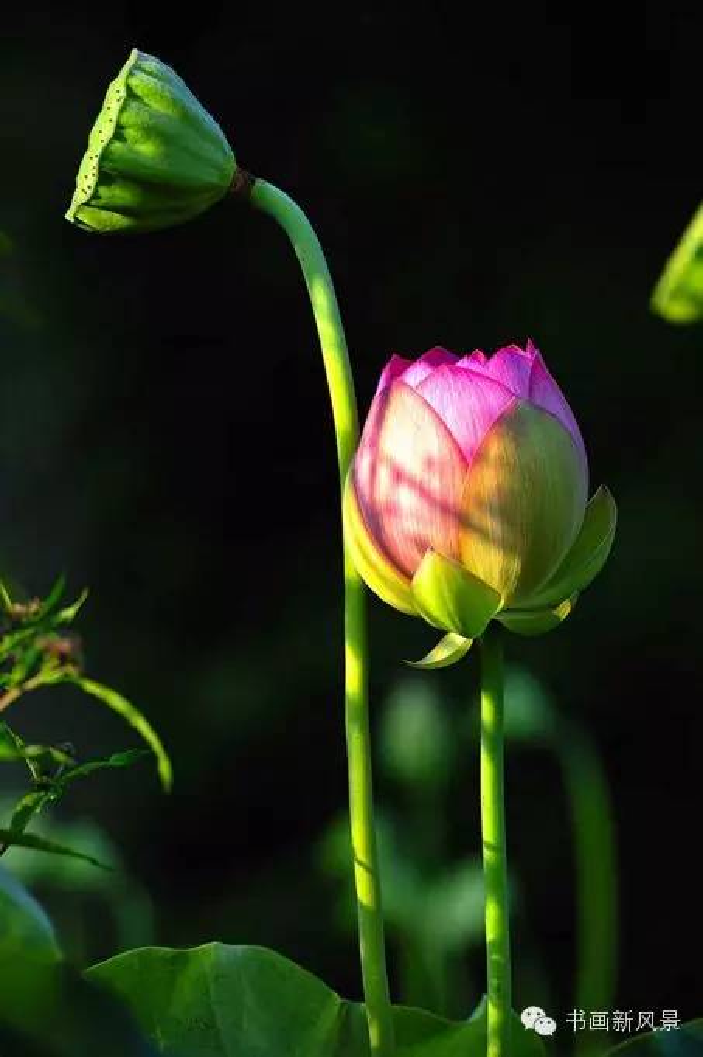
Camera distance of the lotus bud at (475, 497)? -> About 94.1 cm
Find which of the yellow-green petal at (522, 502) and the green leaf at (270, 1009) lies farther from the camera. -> The green leaf
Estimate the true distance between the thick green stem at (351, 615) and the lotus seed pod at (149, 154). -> About 18.6 cm
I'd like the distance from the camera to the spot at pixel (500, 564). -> About 94.7 cm
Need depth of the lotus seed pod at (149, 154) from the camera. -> About 99.1 cm
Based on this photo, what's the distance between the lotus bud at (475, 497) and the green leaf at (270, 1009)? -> About 28.5 cm
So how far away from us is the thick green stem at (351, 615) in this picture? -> About 99.6 cm
